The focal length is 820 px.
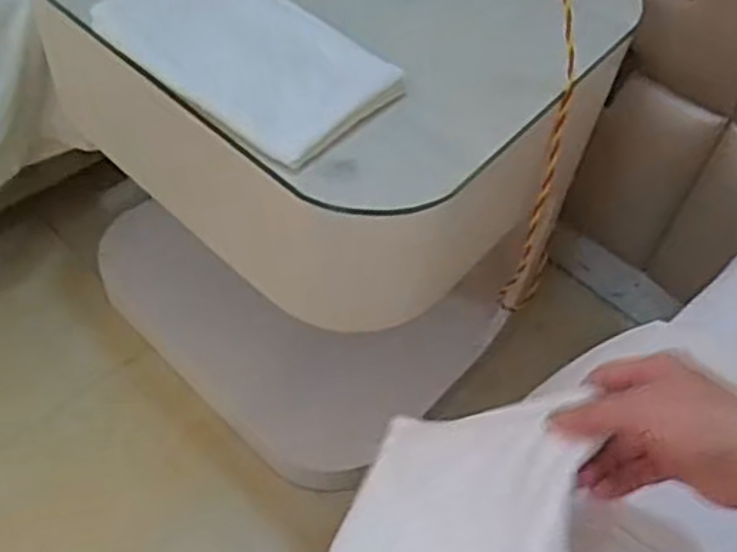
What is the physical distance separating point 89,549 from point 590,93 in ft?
2.756

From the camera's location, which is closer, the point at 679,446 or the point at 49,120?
the point at 679,446

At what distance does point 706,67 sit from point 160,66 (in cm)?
68.5

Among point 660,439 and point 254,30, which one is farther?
point 254,30

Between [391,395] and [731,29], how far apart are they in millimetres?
620

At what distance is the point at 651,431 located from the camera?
45.8cm

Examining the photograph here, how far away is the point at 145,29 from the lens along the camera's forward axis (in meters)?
0.804

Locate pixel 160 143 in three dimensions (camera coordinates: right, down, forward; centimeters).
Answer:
(-22.8, -14.4, 90.0)

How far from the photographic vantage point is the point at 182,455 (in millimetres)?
1131

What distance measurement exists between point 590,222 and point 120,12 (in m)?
0.796

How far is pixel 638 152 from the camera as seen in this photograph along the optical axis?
1198 mm

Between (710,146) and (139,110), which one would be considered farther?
(710,146)

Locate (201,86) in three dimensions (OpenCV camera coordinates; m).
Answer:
(-0.152, -0.171, 0.750)

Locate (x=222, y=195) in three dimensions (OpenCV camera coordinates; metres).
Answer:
(-0.156, -0.086, 0.879)

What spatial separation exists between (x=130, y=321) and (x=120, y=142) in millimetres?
404

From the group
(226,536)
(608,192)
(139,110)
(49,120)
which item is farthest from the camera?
(608,192)

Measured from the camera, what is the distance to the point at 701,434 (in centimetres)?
43.9

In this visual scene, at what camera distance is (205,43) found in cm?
79.2

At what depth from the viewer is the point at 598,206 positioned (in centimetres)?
129.2

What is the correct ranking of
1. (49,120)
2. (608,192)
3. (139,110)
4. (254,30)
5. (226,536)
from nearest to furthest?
(254,30) → (139,110) → (226,536) → (49,120) → (608,192)

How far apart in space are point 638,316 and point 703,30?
467 millimetres

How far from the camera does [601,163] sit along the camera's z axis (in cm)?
125.3

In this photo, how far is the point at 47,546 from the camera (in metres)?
1.015
